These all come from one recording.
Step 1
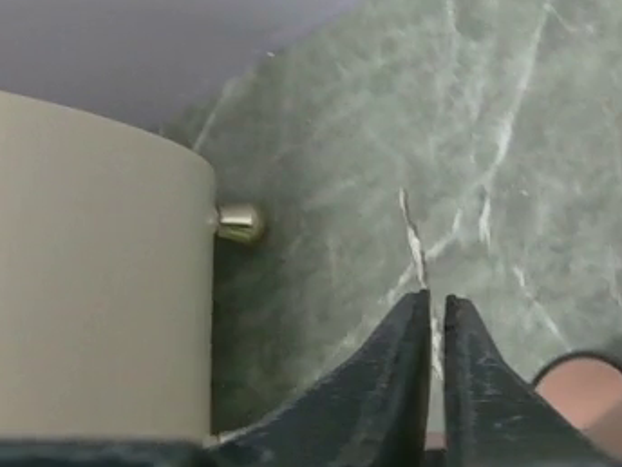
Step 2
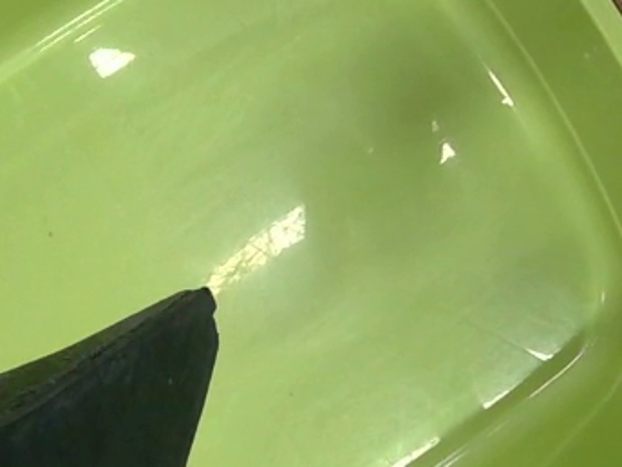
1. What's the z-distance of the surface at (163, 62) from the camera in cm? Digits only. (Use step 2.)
31.3
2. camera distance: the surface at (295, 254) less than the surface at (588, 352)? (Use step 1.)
No.
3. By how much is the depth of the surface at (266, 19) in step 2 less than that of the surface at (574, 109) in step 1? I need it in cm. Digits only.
4.7
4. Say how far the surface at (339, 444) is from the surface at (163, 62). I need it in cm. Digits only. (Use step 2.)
16.6
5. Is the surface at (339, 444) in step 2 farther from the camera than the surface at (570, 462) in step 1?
Yes.
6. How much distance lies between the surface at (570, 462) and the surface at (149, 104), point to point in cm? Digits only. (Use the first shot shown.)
48.7
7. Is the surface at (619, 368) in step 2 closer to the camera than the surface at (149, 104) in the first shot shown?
Yes.
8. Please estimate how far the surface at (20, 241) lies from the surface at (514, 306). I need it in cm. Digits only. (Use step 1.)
21.2
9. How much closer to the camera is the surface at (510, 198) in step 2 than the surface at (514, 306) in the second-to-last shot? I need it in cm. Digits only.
5.9
